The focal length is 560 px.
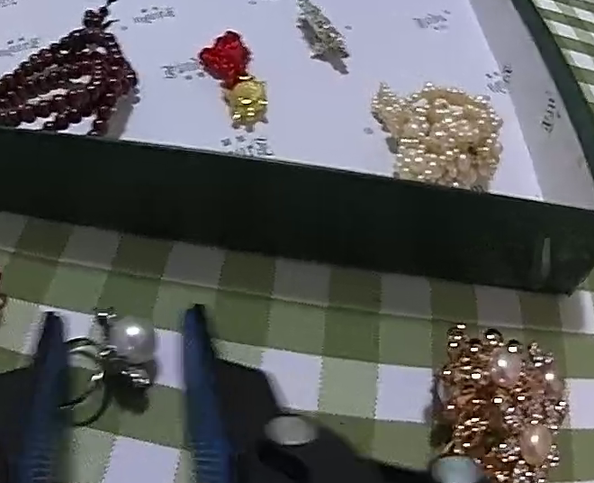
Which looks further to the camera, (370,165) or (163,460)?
(370,165)

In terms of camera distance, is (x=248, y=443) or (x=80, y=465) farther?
(x=80, y=465)

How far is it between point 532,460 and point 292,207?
84mm

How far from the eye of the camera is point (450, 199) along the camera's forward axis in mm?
124

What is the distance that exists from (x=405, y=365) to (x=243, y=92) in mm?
103

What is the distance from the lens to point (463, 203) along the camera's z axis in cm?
12.4

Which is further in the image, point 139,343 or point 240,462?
point 139,343

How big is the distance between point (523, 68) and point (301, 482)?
182 mm

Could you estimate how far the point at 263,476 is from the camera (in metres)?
0.08

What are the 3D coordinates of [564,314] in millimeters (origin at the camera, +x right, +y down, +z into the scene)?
(83, 22, 152)

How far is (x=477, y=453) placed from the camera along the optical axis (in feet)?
0.38

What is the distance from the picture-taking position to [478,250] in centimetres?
14.0

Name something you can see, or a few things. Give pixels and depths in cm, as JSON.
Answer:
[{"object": "red-and-gold charm", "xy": [238, 78], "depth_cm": 18.8}, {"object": "slim silver brooch", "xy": [319, 29], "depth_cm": 20.6}, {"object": "white pearl", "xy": [125, 345], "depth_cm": 11.8}]

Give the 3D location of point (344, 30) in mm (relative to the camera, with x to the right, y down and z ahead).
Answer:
(24, -88, 224)

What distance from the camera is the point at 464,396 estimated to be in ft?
0.39

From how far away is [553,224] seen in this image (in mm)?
129

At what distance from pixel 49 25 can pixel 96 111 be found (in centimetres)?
8.0

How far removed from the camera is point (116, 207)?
13.8 cm
